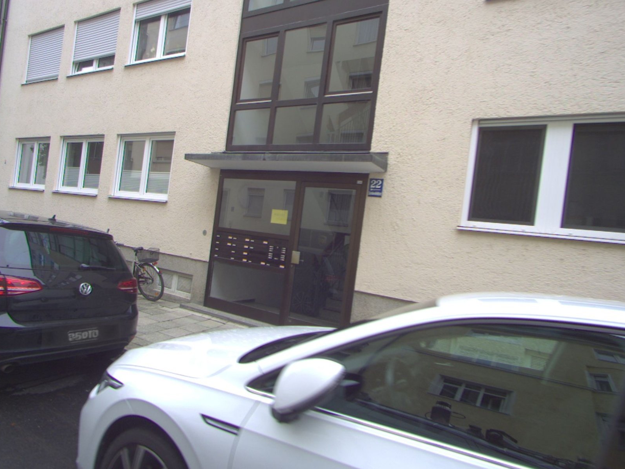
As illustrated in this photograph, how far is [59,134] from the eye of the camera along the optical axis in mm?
9267

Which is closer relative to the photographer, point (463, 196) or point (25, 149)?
point (463, 196)

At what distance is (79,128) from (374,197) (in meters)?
7.48

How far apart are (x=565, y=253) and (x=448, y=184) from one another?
1466mm

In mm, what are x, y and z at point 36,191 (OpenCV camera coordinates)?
(-7141, -1071, 9603)

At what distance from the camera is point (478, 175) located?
4.96 meters

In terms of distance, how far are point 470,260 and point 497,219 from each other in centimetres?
57

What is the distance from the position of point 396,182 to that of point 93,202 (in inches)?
268

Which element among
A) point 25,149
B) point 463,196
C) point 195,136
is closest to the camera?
point 463,196

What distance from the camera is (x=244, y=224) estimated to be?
743 centimetres

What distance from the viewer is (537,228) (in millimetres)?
4654

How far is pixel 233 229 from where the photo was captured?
281 inches

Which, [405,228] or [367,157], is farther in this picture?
[405,228]

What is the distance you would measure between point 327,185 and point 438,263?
1.89 metres

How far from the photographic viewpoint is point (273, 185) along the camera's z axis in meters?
7.33

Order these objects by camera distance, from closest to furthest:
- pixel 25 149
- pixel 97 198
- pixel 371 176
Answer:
pixel 371 176 < pixel 97 198 < pixel 25 149

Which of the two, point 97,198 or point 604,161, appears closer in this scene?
point 604,161

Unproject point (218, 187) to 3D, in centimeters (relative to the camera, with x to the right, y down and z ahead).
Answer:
(-166, -80, 675)

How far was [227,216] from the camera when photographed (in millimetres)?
6939

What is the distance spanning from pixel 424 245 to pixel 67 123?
29.1 feet

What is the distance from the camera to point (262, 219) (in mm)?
8013

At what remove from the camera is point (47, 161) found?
34.0ft

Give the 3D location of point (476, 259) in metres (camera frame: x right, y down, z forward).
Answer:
(1.99, 0.30, 4.80)
